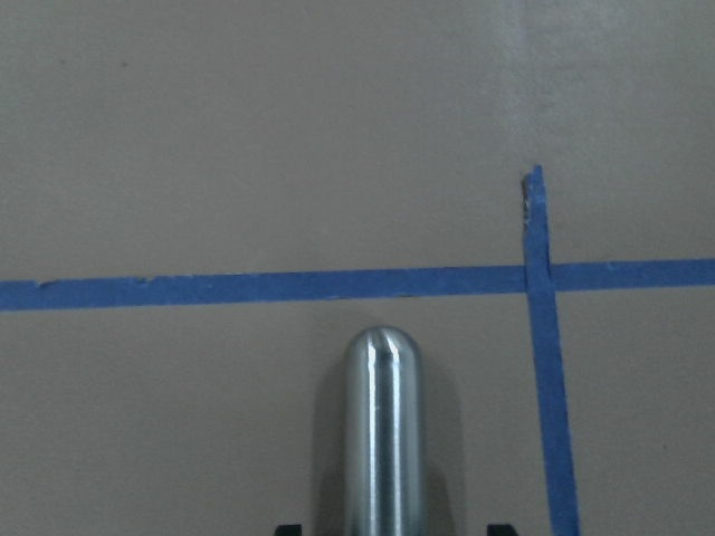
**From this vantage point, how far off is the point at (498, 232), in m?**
0.182

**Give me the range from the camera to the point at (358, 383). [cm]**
16.3

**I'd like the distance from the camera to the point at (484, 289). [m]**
0.179

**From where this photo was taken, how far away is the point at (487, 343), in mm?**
175

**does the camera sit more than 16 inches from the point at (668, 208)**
no

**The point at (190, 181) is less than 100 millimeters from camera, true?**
no

